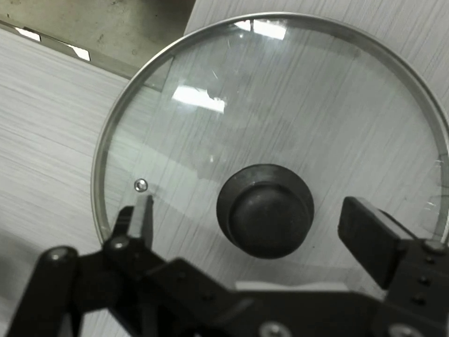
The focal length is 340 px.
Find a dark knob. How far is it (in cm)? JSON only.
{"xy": [264, 208], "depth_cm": 20.7}
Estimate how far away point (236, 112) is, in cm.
24.7
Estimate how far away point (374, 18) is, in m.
0.23
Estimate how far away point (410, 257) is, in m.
0.11
